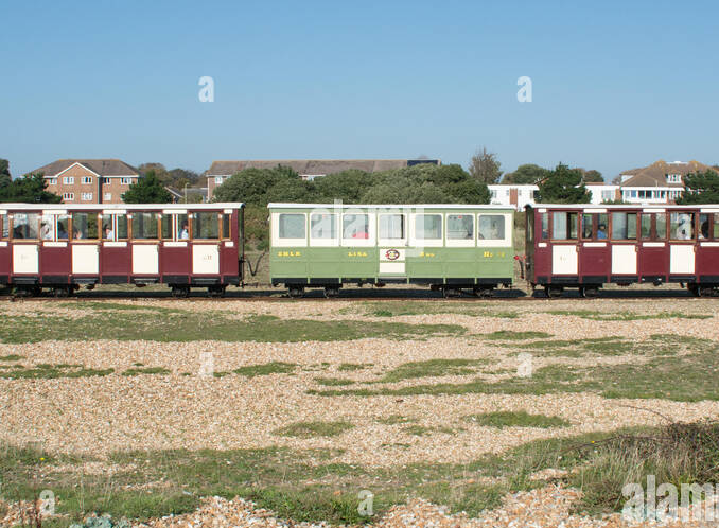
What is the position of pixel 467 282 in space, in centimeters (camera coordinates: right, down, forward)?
(387, 67, 3195)

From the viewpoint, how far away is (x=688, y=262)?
3200cm

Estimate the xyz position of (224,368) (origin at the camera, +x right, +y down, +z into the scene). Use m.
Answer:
(-2.77, 2.15, 18.27)

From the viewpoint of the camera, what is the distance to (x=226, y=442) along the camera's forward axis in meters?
12.3

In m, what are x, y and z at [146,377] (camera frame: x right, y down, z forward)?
(-4.09, 2.20, 17.19)

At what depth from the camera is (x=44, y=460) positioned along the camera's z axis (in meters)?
11.3

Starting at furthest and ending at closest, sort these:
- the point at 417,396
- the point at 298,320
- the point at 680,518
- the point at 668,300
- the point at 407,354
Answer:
the point at 668,300 > the point at 298,320 > the point at 407,354 > the point at 417,396 > the point at 680,518

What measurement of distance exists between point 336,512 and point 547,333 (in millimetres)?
15219

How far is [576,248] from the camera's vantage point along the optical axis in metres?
31.9

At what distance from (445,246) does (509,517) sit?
23099mm

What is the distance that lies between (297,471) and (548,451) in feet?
10.6

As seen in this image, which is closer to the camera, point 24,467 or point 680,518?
point 680,518

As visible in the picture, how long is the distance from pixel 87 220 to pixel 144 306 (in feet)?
15.8

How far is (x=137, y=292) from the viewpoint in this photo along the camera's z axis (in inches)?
1367

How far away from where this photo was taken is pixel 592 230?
105ft

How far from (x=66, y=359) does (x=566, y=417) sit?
36.5 ft

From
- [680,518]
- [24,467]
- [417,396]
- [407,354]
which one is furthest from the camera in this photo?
[407,354]

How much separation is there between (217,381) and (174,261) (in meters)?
15.8

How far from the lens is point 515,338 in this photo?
2239cm

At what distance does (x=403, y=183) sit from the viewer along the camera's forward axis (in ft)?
243

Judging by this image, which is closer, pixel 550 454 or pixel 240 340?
pixel 550 454

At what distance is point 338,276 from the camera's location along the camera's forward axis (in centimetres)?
3147

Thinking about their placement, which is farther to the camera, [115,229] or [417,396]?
[115,229]
